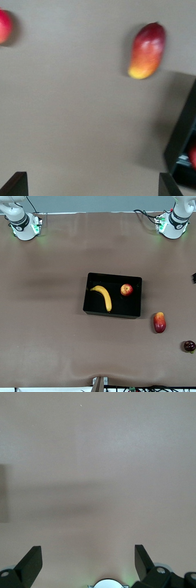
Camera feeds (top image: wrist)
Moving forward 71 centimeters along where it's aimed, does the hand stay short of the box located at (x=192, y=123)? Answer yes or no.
No
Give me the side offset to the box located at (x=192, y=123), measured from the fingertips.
Right by 18.3 centimeters
